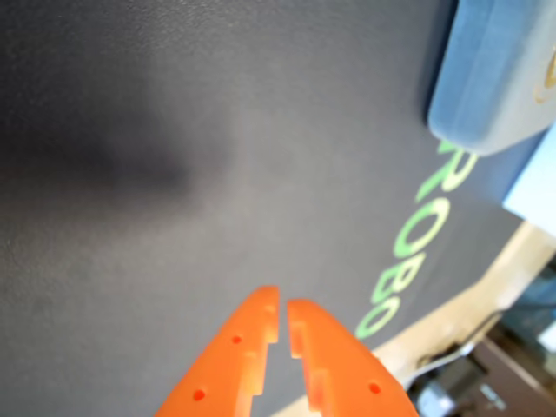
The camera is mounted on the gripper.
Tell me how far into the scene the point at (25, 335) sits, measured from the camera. 120 millimetres
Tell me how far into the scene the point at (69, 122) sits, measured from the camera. 90 millimetres
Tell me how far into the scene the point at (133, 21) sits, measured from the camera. 85 millimetres
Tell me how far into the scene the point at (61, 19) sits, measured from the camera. 76 millimetres
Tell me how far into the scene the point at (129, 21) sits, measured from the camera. 85 millimetres
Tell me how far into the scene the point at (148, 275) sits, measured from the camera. 138 millimetres
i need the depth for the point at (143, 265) 133 millimetres
